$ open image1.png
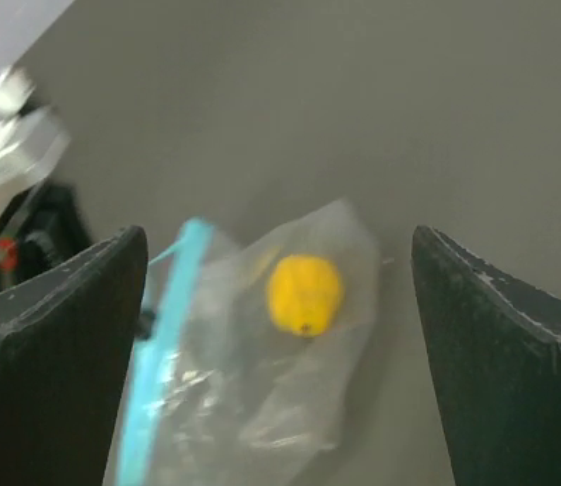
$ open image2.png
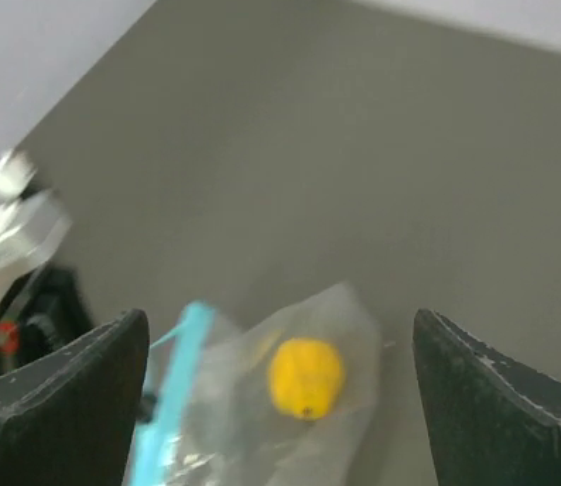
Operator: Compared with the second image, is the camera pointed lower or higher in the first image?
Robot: Lower.
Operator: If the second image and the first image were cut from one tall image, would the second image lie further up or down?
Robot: Up.
